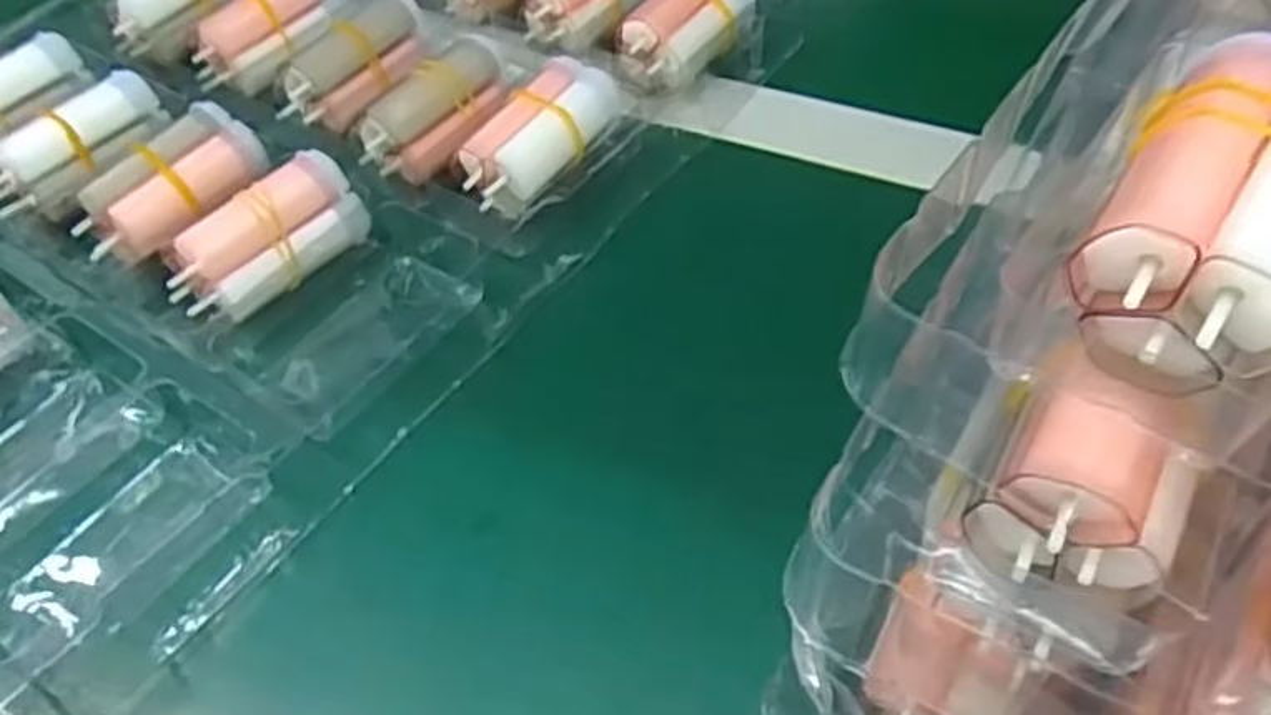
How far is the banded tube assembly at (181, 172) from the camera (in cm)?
35.5
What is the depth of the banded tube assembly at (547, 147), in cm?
36.6
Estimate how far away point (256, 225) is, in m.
0.33
